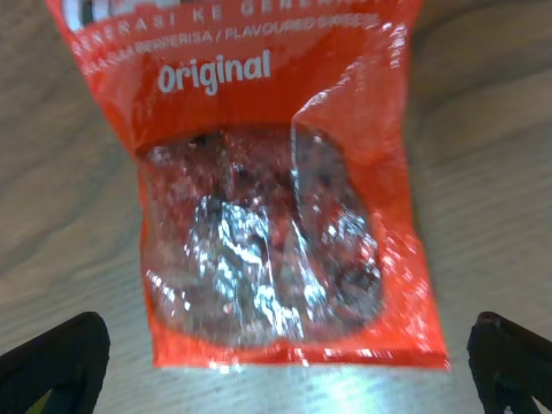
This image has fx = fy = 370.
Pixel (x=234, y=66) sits 9.5 cm from the camera.
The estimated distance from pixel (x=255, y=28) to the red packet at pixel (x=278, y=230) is 5.5 cm.
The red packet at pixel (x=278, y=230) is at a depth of 11.0 cm.
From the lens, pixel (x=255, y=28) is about 9.4 cm away.
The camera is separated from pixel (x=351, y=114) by 10.2 cm.
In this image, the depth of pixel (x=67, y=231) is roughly 15.2 cm.
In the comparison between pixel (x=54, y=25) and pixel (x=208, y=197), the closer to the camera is pixel (x=208, y=197).
